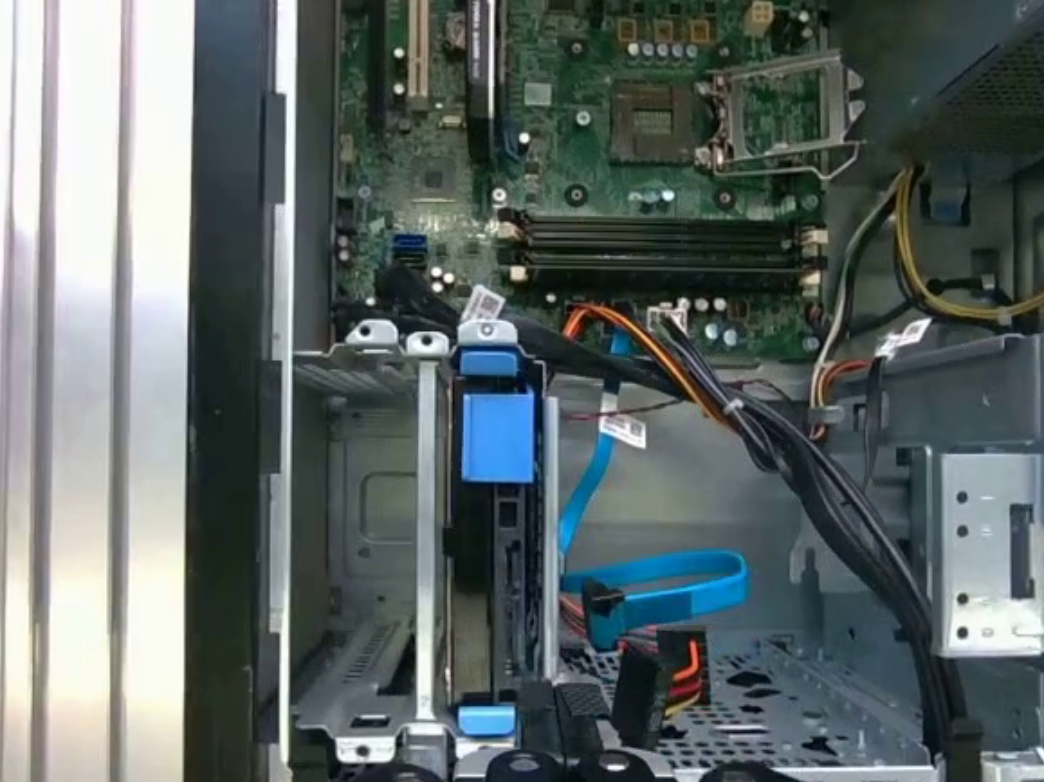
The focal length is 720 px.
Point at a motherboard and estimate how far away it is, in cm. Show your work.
Location: (552, 154)
Edge pixels: (338, 168), (823, 184)
Size in pixels = √((823 - 338)² + (184 - 168)²) = 485 px
True size ≈ 24.3 cm
Depth = focal length × true size / size in pixels = 720 × 24.3 / 485 = 36.1 cm
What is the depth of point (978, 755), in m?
0.206
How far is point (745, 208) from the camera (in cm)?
35.9
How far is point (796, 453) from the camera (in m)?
0.285
